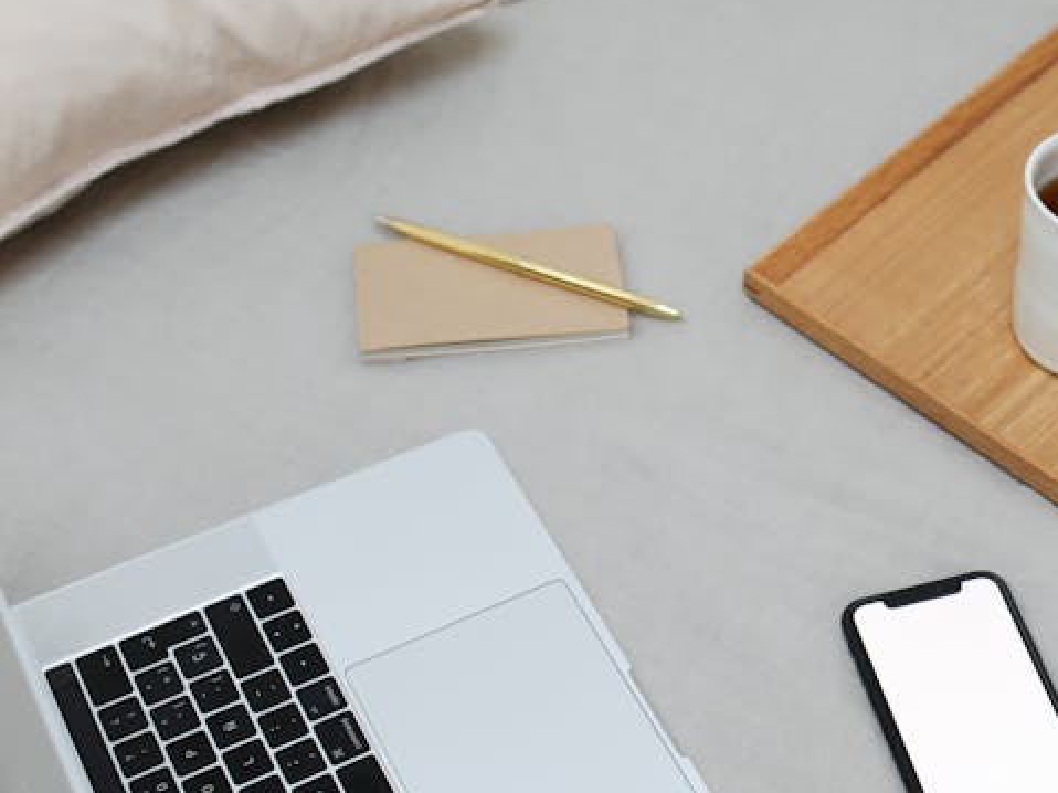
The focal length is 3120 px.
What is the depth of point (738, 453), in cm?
133.6
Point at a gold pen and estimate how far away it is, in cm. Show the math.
Pixel: (531, 268)
Opposite edges: (376, 219), (681, 319)
Size in the image = √((681 − 376)² + (319 − 219)²) = 321 px
Real size ≈ 14.4 cm
Depth = focal length × real size / size in the image = 3120 × 14.4 / 321 = 140.0 cm
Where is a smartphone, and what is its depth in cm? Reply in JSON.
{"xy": [979, 738], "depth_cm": 123.2}
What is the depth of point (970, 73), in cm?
151.1
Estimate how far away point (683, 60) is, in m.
1.513
